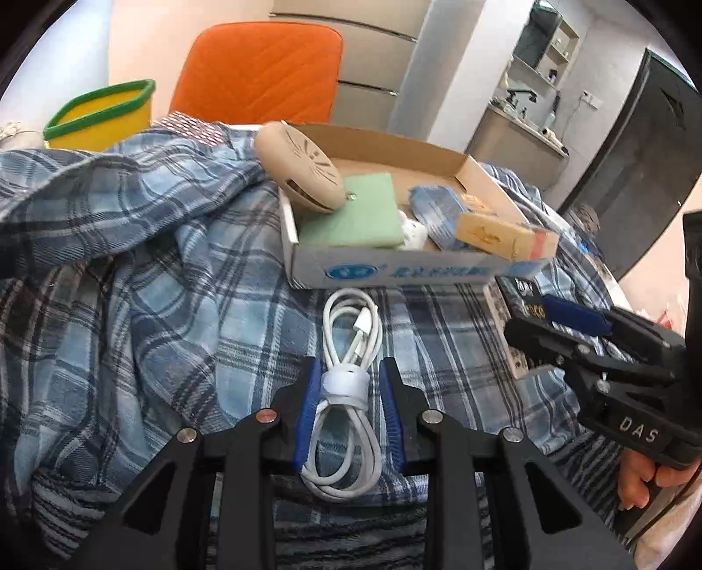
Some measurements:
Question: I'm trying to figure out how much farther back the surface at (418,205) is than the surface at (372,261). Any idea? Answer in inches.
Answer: 3.2

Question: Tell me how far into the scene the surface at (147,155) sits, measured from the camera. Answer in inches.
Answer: 6.3

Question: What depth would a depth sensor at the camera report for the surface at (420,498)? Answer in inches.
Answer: 3.9

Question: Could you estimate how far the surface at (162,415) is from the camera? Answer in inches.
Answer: 3.7

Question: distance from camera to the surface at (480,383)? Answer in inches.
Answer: 6.2

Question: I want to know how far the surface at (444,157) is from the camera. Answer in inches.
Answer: 11.7

